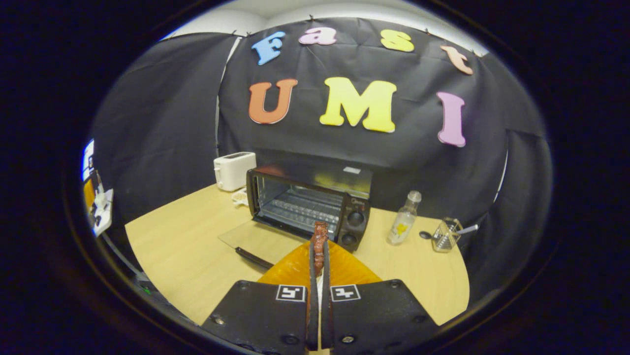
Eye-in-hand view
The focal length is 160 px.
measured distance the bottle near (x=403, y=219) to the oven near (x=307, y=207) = 33.0 cm
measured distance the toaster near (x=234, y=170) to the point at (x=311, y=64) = 75.2 cm
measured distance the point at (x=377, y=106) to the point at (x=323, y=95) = 27.5 cm
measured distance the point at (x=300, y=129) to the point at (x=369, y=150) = 36.2 cm
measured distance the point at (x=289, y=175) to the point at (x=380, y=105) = 56.6 cm
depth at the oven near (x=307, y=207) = 56.1 cm
